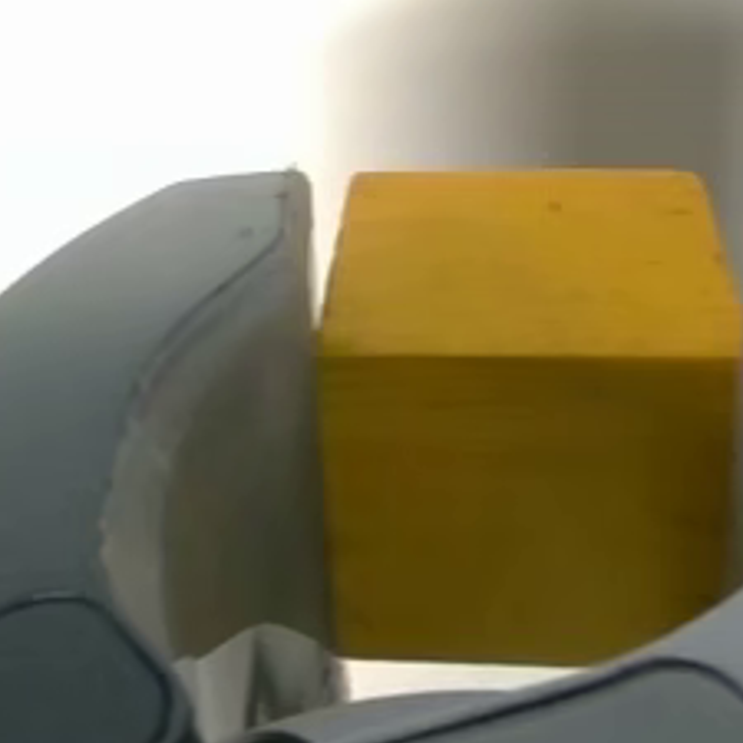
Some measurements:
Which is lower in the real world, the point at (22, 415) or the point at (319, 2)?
the point at (319, 2)
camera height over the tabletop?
0.223m
